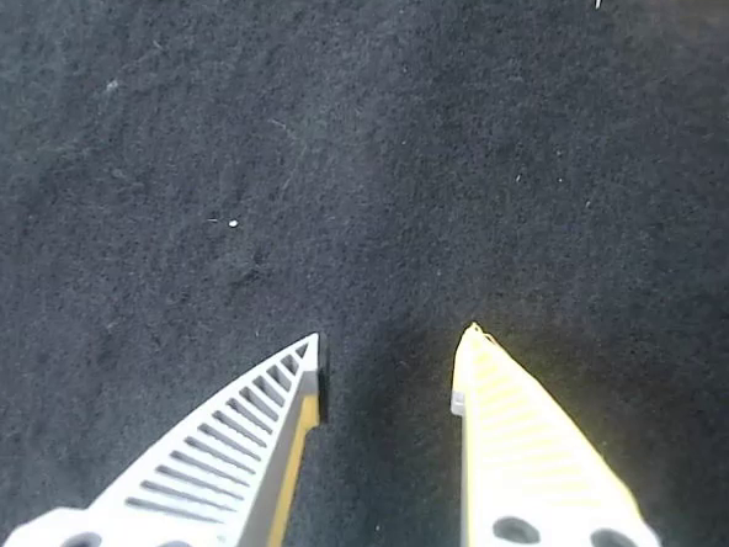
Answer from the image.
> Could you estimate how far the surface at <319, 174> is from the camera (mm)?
156 mm
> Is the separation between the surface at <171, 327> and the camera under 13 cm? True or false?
false
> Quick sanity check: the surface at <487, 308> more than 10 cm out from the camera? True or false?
true
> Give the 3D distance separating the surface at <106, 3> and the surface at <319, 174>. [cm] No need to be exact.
9 cm
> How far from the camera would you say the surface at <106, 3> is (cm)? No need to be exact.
18 cm
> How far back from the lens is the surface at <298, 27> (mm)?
163 mm
